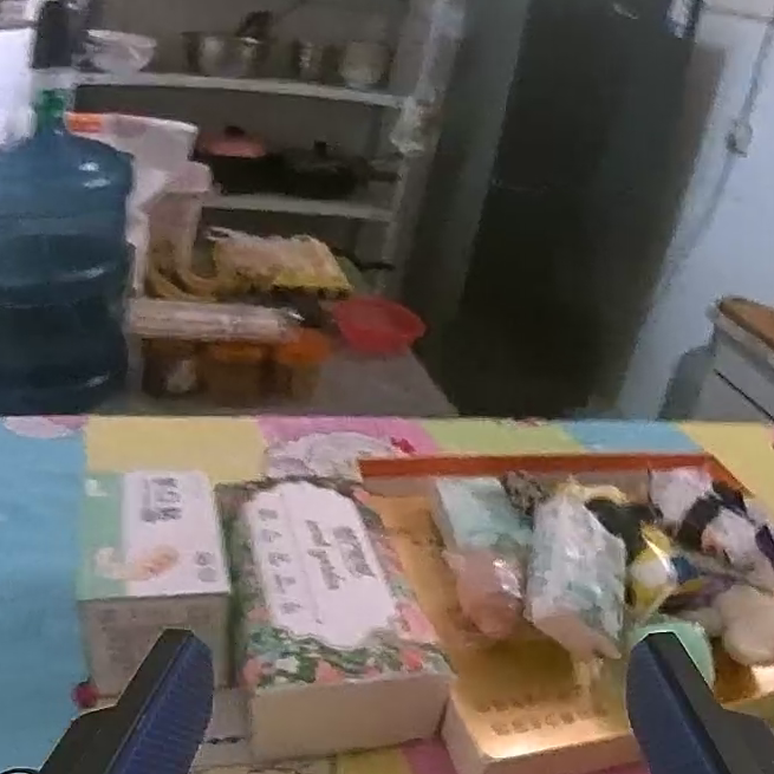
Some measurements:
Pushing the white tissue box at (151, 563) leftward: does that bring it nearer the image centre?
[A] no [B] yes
A
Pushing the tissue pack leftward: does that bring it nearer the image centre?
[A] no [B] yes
B
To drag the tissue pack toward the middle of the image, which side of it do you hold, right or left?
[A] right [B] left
B
